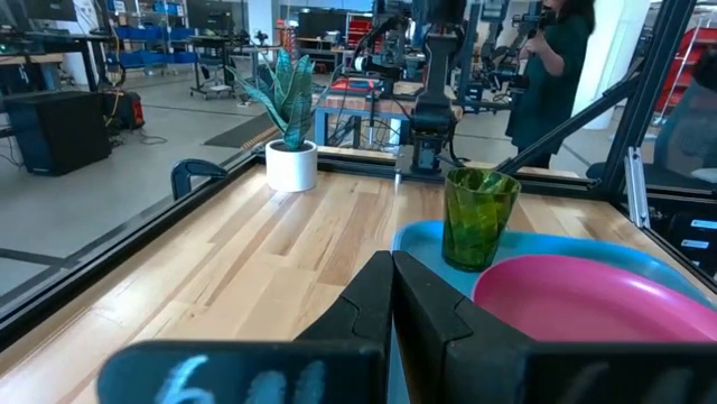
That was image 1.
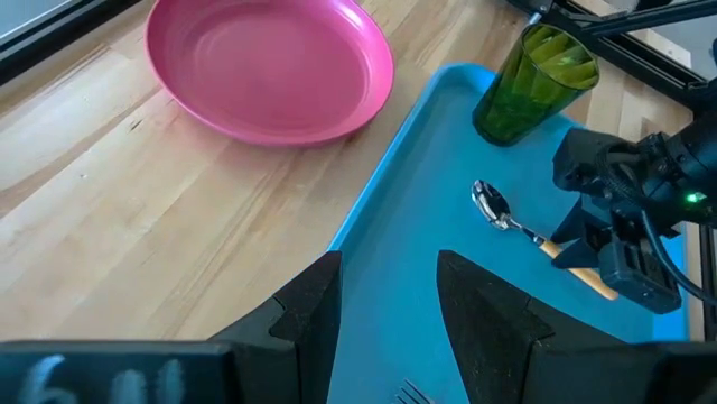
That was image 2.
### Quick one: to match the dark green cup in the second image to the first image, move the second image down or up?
down

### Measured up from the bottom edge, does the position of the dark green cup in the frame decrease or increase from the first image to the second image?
increase

